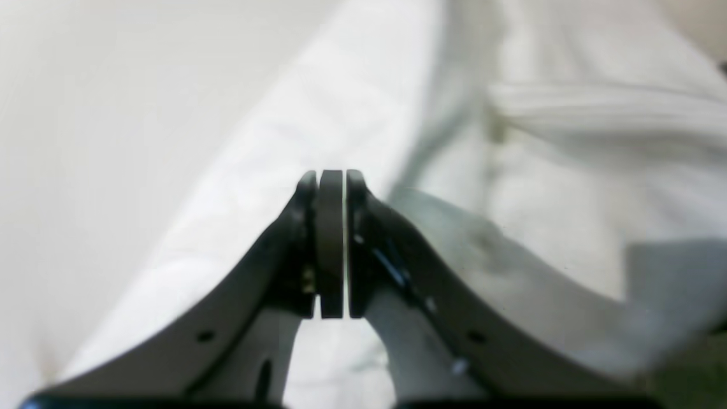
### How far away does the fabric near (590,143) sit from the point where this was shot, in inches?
5.6 inches

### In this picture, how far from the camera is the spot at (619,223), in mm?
139 millimetres

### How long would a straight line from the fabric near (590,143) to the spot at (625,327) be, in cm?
7.6 centimetres

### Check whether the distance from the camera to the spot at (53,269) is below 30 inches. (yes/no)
Yes

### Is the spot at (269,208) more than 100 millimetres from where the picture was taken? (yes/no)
Yes

